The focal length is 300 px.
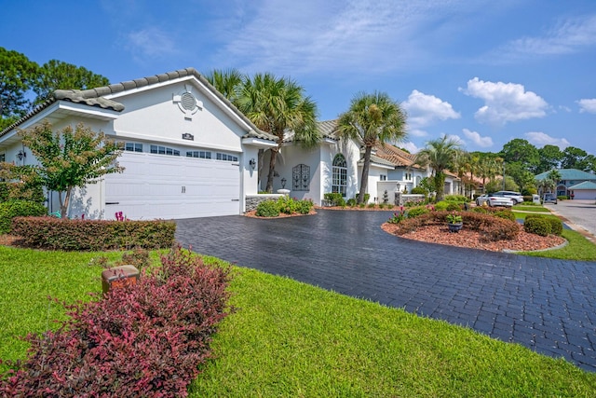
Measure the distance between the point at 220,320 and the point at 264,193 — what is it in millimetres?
14042

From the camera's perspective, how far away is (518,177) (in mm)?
61688

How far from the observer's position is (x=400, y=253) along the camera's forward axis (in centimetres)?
780

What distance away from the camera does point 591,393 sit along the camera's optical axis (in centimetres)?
254

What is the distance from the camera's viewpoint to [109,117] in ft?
32.1

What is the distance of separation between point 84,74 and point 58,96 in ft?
78.1

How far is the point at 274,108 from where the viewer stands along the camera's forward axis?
17.7m

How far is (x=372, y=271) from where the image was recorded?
6020mm

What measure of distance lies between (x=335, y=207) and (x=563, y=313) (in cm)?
1693

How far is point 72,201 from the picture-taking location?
9.62 m

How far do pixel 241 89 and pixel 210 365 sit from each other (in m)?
17.8

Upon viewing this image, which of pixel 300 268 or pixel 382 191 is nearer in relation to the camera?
pixel 300 268

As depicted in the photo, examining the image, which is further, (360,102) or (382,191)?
(382,191)

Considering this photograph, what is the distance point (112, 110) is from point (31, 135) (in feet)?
8.11

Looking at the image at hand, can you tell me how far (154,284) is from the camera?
2992 millimetres

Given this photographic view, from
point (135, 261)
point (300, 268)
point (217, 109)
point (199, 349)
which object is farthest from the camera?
point (217, 109)

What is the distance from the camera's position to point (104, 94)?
10.2 metres

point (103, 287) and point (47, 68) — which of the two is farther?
point (47, 68)

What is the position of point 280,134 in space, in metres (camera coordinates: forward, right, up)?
(18.64, -1.06, 3.96)

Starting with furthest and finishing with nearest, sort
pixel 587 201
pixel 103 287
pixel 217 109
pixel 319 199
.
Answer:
pixel 587 201 > pixel 319 199 > pixel 217 109 > pixel 103 287

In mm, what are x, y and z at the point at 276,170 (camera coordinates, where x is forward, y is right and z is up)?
(22000, -1592, 2100)

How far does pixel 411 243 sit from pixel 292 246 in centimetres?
366

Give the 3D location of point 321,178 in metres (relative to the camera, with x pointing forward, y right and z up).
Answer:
(20.42, 1.60, 1.38)
